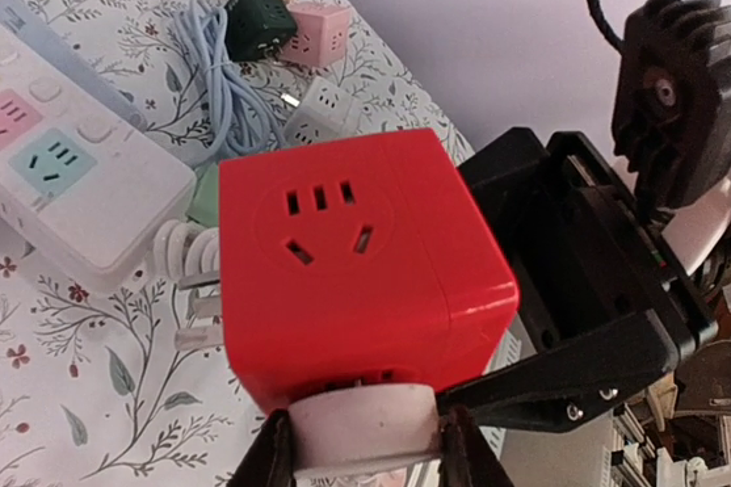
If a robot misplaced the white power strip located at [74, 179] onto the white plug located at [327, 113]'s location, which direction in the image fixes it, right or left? Left
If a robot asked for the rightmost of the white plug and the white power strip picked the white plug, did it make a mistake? No
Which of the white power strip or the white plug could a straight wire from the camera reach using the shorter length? The white power strip
